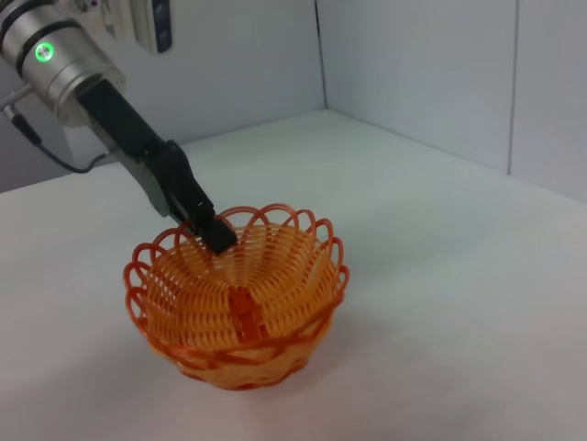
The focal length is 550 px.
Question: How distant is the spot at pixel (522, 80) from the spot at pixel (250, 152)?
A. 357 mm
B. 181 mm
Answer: A

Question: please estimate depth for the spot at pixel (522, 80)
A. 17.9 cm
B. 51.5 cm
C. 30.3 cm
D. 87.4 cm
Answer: B

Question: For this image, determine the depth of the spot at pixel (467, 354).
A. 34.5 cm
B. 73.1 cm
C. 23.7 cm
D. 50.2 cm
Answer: A

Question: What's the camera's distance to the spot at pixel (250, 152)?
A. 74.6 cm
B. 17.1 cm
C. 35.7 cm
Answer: A

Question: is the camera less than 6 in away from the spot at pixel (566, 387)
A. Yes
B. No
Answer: B

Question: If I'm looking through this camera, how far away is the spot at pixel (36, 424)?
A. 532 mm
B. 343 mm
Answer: B

